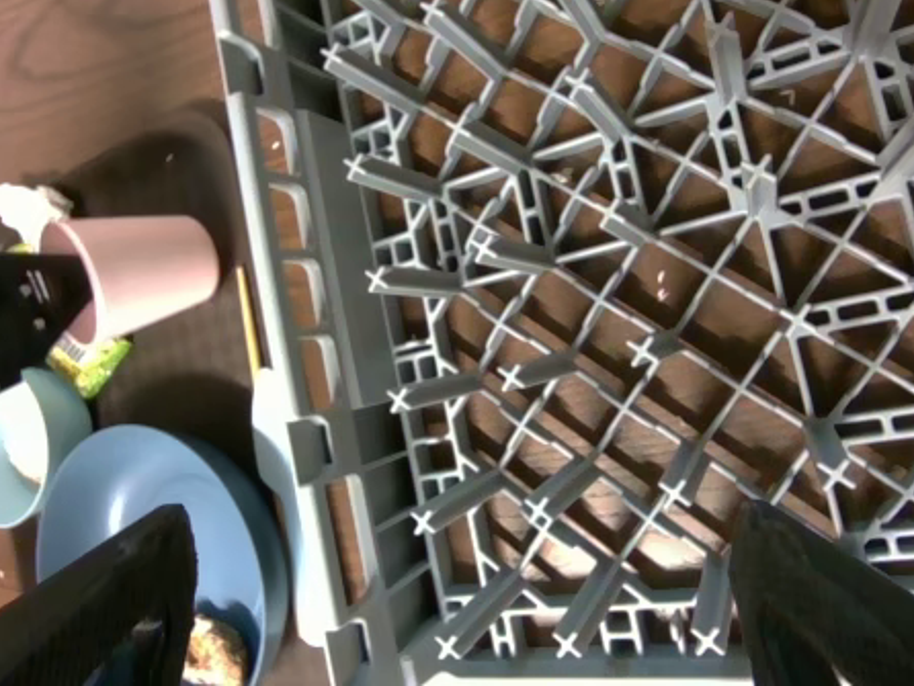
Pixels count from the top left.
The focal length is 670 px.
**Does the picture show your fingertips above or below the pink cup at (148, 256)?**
below

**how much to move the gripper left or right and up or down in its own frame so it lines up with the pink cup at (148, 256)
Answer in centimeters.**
left by 19.2; down by 6.2

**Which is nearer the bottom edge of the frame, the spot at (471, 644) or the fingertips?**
the spot at (471, 644)

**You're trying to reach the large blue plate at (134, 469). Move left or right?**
left

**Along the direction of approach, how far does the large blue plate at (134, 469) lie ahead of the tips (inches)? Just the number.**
11.8

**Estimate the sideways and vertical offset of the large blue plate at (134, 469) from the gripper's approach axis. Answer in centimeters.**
left by 23.3; down by 21.8

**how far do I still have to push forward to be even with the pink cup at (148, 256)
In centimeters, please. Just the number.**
30.1

